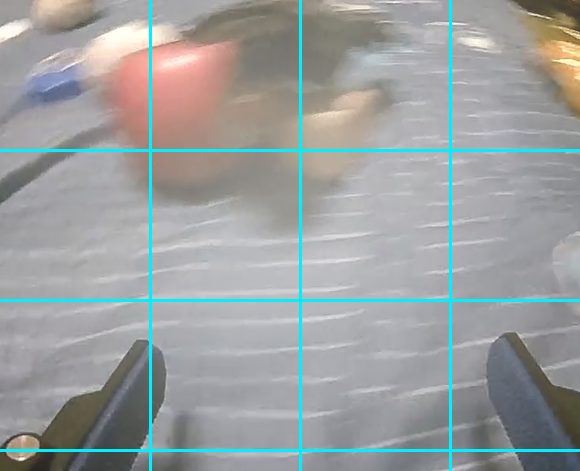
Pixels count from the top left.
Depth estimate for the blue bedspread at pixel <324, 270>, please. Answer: Depth: 18.9 centimetres.
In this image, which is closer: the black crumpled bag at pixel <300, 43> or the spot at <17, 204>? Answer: The nearer one is the black crumpled bag at pixel <300, 43>.
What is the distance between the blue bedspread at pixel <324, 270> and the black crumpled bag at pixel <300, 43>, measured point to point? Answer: ~8.9 centimetres
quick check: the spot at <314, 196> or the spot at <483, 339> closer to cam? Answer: It's the spot at <483, 339>.
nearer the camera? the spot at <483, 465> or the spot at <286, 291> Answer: Going with the spot at <483, 465>.
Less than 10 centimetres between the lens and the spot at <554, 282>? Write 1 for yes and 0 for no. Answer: 0
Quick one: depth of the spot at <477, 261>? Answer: The camera is 18.7 centimetres from the spot at <477, 261>.
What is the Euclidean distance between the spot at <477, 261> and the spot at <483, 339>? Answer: Around 4.4 centimetres.
